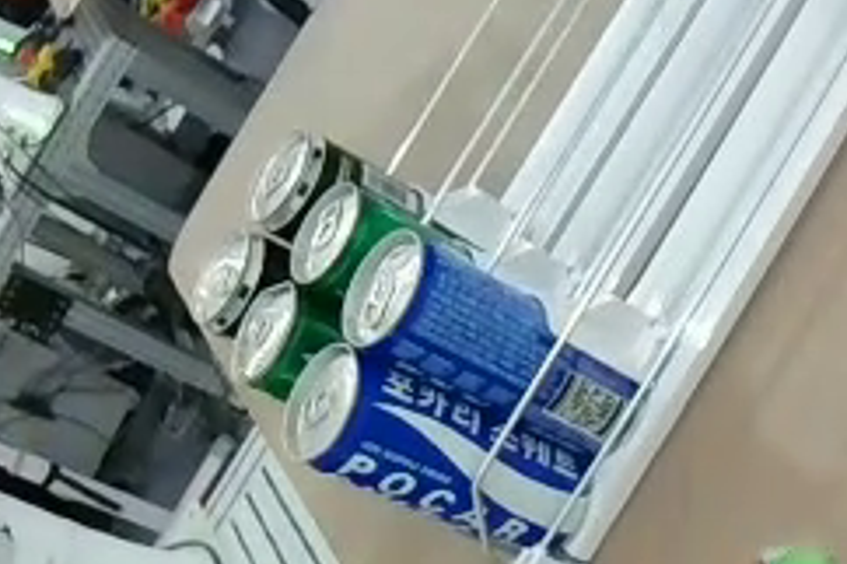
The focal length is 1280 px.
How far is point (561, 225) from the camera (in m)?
0.682
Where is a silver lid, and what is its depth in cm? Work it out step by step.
Location: (323, 397)
Edges: (297, 452), (348, 348)
Size in pixels = √((348 - 297)² + (452 - 348)²) = 116 px
Actual size ≈ 4.7 cm
Depth = focal length × actual size / size in pixels = 1280 × 4.7 / 116 = 51.9 cm
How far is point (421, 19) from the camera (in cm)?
96.6
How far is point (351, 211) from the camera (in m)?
0.571
